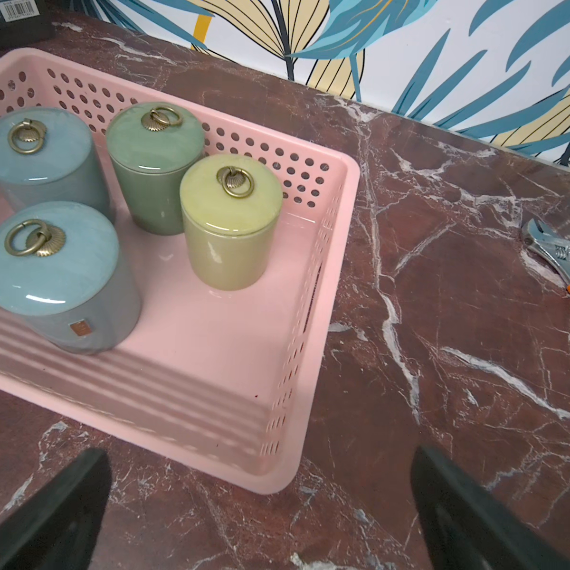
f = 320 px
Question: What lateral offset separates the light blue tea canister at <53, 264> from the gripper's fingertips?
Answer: Left 12.5cm

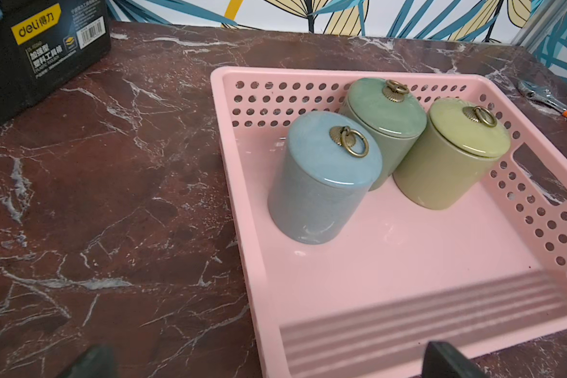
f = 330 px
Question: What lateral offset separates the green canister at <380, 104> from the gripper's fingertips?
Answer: Right 10.4cm

